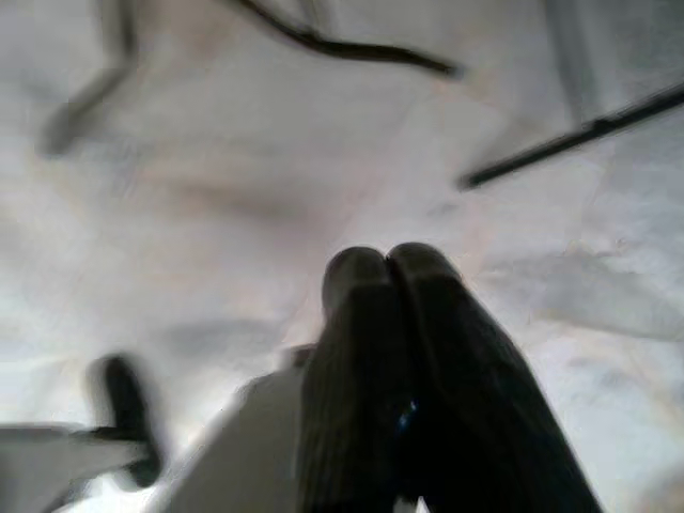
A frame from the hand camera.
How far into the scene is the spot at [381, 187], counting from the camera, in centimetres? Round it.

64

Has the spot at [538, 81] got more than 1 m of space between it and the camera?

no

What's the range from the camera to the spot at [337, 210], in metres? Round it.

0.64

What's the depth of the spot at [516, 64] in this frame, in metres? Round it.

0.77

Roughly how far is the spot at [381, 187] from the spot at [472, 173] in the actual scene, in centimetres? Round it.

14

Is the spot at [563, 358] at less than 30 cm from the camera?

no

